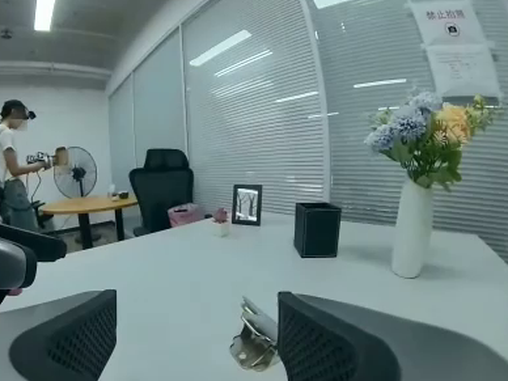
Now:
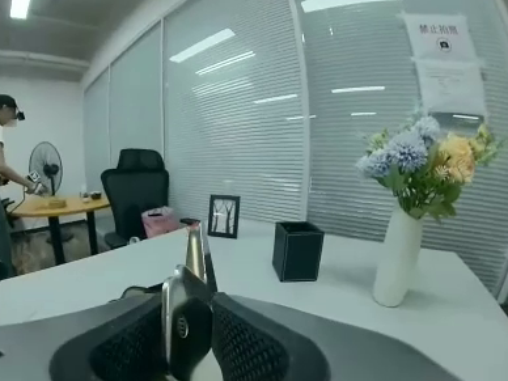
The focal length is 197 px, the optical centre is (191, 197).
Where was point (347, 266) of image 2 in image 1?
[367, 244]
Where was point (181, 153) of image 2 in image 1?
[204, 152]
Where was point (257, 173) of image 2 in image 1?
[278, 167]
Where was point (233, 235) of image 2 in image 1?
[256, 222]
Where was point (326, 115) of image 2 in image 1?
[346, 111]
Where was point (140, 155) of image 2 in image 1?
[165, 154]
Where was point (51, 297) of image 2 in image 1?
[89, 271]
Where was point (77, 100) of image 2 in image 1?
[103, 106]
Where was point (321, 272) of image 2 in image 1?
[341, 249]
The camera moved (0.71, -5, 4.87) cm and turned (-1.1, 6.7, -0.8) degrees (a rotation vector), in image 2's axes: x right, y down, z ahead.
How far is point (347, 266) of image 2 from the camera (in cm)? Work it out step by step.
Match in image 1: (367, 244)
Lens distortion: too large to triangulate
Estimated depth ≈ 42.2 cm
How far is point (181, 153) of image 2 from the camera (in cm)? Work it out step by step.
Match in image 1: (204, 152)
Lens distortion: small
With the camera's turn undone = (204, 152) rotated by (1.1, -6.7, 0.8) degrees = (182, 148)
Disparity in y = 148 - 153 = -5 px, too small to triangulate
Estimated depth ≈ 145.5 cm
